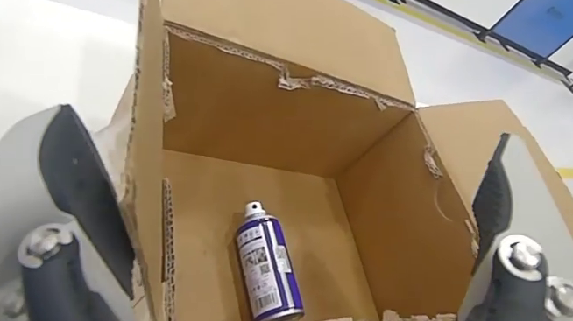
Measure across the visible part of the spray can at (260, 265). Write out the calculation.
Physical size: about 4.2 cm
Opposite edges: (243, 270), (288, 259)
Size in the image = sqrt((288 - 243)^2 + (270 - 259)^2) = 46 px
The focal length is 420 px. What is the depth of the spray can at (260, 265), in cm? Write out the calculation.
Distance from the camera = focal length * physical size / size in the image = 420 * 4.2 / 46 = 38.3 cm
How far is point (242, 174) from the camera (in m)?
0.47
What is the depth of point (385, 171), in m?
0.49
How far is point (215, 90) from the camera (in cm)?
38.6
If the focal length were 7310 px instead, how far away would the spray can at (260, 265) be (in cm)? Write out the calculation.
Distance from the camera = focal length * physical size / size in the image = 7310 * 4.2 / 46 = 667.4 cm
